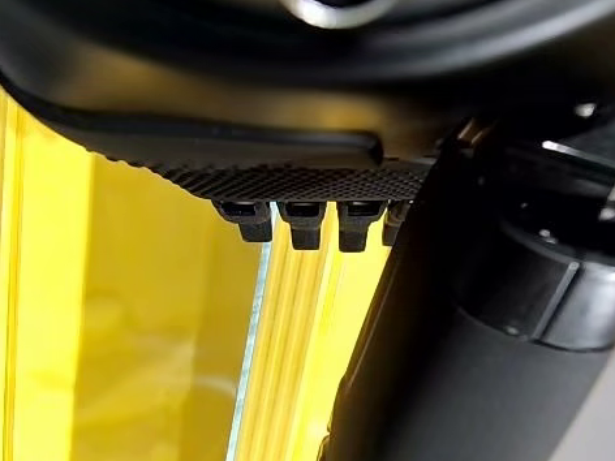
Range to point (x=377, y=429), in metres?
approximately 0.064 m
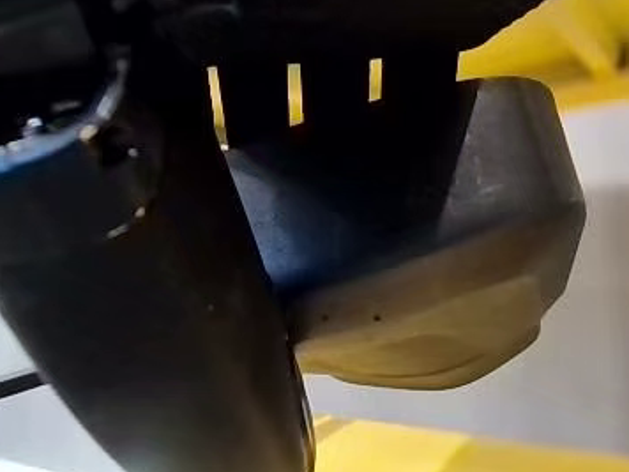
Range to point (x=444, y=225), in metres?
approximately 0.075 m
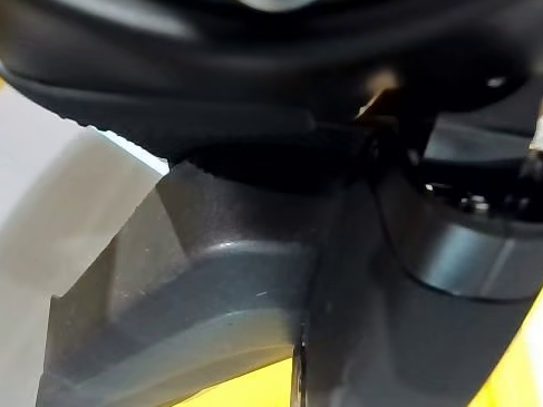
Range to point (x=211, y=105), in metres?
approximately 0.058 m
